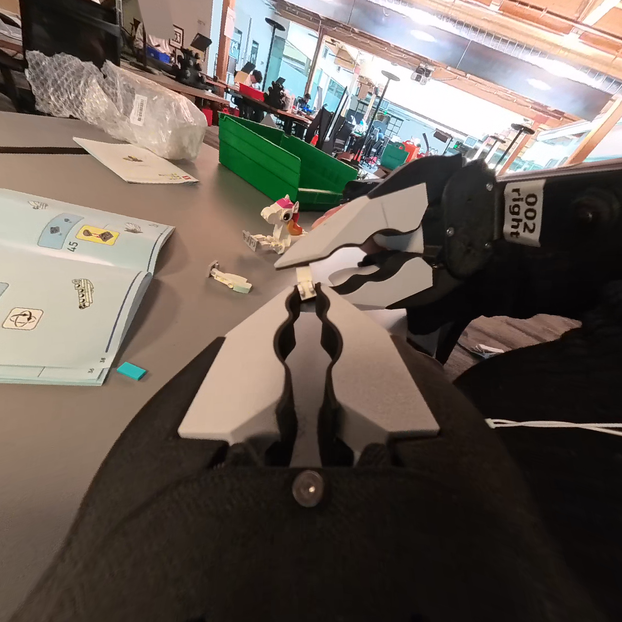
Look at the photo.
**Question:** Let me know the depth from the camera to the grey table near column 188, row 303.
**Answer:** 25.6 centimeters

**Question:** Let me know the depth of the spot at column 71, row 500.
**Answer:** 12.8 centimeters

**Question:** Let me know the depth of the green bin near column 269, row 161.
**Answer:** 53.6 centimeters

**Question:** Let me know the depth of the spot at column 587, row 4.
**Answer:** 372.0 centimeters

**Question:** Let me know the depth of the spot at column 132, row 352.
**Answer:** 19.7 centimeters

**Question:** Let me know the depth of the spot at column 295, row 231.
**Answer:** 38.0 centimeters

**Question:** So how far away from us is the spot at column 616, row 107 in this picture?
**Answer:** 399.2 centimeters

